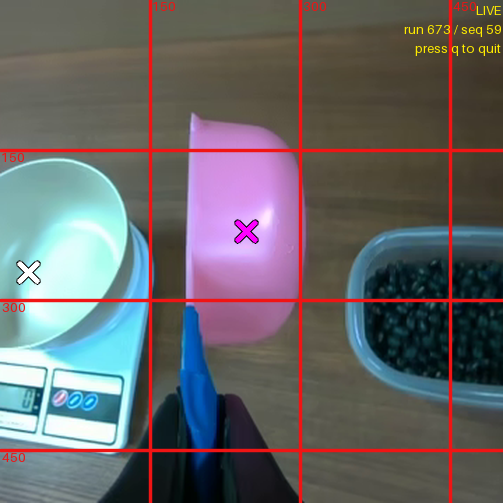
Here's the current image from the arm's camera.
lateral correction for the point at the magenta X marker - Right.
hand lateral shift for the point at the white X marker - 6.6 in left.
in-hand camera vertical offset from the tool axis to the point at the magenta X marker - 1.2 in up.
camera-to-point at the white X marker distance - 16.7 in.
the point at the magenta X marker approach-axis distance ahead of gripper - 1.2 in.
